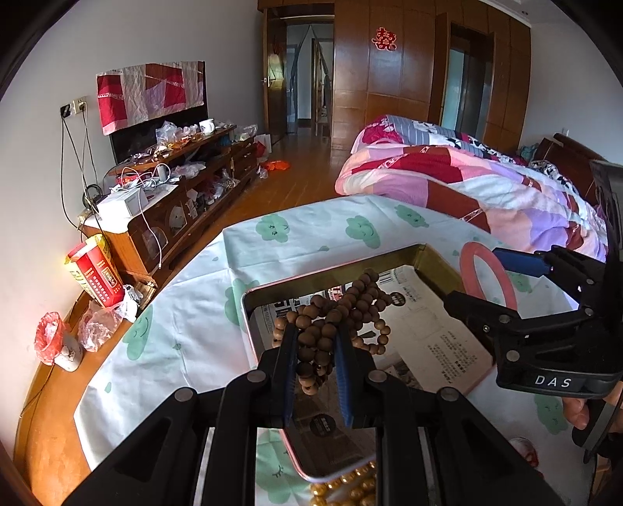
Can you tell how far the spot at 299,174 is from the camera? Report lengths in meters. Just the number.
2.08
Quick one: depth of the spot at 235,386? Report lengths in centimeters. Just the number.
7
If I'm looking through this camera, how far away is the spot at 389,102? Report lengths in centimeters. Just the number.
224
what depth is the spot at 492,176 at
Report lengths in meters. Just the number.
0.59
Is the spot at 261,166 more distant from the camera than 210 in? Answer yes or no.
No
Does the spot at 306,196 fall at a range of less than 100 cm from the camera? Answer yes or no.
No
